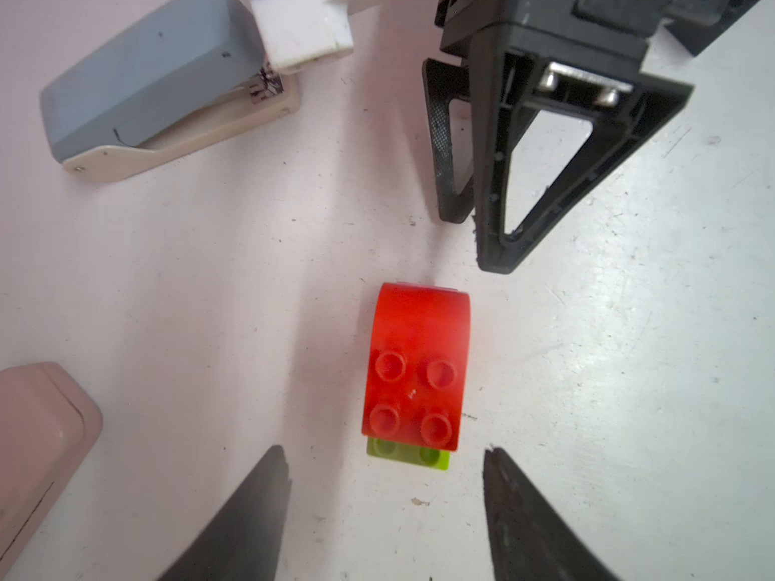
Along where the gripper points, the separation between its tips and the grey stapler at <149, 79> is 13.2 cm.
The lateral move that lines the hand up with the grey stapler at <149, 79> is 11.7 cm left.
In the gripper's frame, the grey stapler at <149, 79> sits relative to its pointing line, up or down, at 9.5 cm up.
